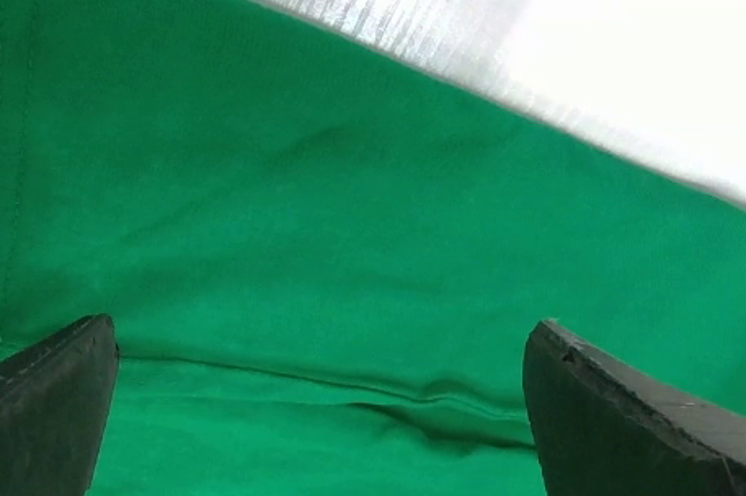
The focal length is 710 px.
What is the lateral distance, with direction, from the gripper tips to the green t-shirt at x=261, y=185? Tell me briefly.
Roughly 0.5 inches to the left for the green t-shirt at x=261, y=185.
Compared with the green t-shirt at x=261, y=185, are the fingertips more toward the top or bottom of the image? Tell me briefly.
The fingertips are closer to the bottom edge than the green t-shirt at x=261, y=185.
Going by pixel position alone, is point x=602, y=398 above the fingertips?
No.
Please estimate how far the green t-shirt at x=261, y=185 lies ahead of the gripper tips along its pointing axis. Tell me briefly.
2.0 inches forward.
